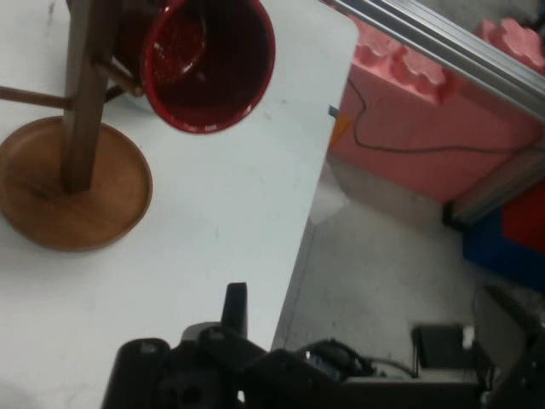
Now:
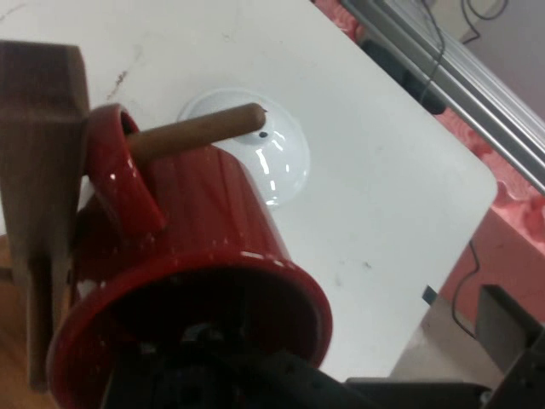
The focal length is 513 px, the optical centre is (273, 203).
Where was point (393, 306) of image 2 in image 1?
[311, 123]
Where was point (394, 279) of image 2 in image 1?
[305, 106]
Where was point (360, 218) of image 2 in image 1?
hidden
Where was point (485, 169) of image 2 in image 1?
[348, 21]
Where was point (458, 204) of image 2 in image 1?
[334, 47]
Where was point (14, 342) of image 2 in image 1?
[61, 196]
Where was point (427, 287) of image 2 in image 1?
[330, 106]
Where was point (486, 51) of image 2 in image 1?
out of view
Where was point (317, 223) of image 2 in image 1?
hidden
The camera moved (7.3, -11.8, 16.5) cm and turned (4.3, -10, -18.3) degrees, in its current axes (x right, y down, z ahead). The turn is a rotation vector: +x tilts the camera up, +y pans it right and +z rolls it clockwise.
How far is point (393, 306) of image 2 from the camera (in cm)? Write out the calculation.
Same point in image 1: (311, 123)
Lens distortion: small
Without the rotation = (311, 123) rotated by (-4.3, 10, 18.3) degrees = (419, 190)
Parallax in y = 190 - 306 = -116 px
Pixels from centre = 190 - 203 = -13 px
Depth = (focal length * move down - pixels from centre * move ahead) / parallax = (513 * (-11.8) - (-13) * 16.5) / (-116) = (-6053.4 - (-214.5)) / (-116) = -5838.9 / (-116) = 50.3 cm
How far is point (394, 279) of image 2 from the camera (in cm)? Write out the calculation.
Same point in image 1: (305, 106)
Lens distortion: small
Without the rotation = (305, 106) rotated by (-4.3, 10, 18.3) degrees = (418, 172)
Parallax in y = 172 - 279 = -107 px
Pixels from centre = 172 - 203 = -31 px
Depth = (focal length * move down - pixels from centre * move ahead) / parallax = (513 * (-11.8) - (-31) * 16.5) / (-107) = (-6053.4 - (-511.5)) / (-107) = -5541.9 / (-107) = 51.8 cm
